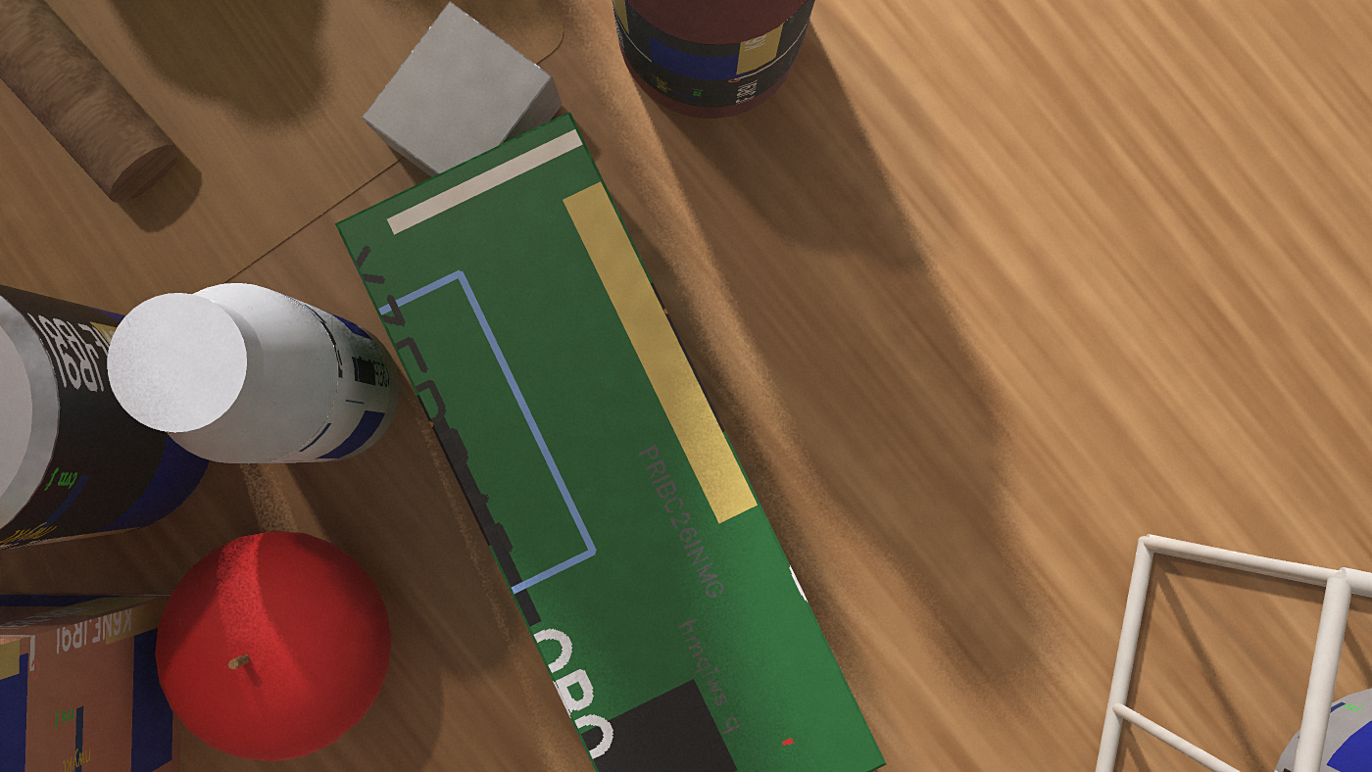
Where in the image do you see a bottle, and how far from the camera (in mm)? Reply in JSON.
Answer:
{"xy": [253, 376], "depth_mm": 323}

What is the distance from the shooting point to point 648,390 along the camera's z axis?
1.247 feet

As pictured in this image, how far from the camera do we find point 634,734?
1.234 ft

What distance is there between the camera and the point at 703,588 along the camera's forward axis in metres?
0.378

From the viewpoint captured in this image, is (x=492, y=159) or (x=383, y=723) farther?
(x=383, y=723)

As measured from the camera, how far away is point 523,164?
1.256ft

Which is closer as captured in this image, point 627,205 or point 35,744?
point 35,744

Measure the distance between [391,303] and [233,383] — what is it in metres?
0.070

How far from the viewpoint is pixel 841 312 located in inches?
17.85

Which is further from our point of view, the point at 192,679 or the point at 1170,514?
the point at 1170,514

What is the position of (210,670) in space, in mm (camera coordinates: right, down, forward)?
(-125, 75, 391)

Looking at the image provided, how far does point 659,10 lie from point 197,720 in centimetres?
22.3

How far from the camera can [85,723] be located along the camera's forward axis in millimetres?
375

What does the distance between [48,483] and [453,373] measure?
0.099 metres

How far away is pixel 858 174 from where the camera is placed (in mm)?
455

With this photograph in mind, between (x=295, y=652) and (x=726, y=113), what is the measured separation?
0.201m

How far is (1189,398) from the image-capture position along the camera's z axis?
17.81 inches

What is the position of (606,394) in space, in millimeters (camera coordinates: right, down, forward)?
(-20, 2, 380)
